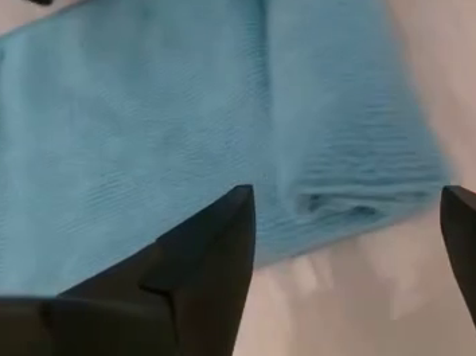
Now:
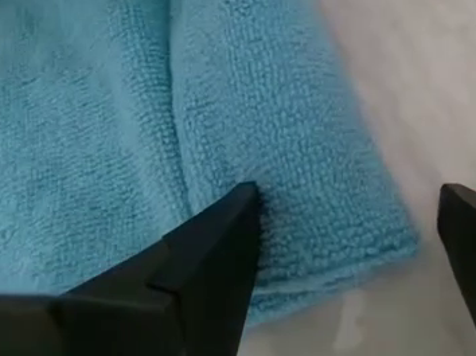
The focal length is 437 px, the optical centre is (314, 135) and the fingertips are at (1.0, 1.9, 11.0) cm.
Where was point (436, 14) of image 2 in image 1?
out of view
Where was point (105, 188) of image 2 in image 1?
[215, 140]
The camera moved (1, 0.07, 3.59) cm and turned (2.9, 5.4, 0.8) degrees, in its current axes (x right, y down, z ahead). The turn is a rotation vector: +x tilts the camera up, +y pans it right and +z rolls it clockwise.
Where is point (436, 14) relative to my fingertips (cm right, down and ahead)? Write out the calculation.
In image 1: out of view, so can't triangulate
Depth ≈ 12.4 cm
Right of the camera = (x - centre x) × depth / focal length = (436 - 314) × 12.4 / 437 = 3.5 cm
Down from the camera = (y - centre y) × depth / focal length = (14 - 135) × 12.4 / 437 = -3.4 cm
From the fingertips = (right, down, depth) - fingertips = (3.5, -3.4, 12.4) - (1.0, 1.9, 11.0) = (2.5, -5.3, 1.4) cm
Between the fingers? no
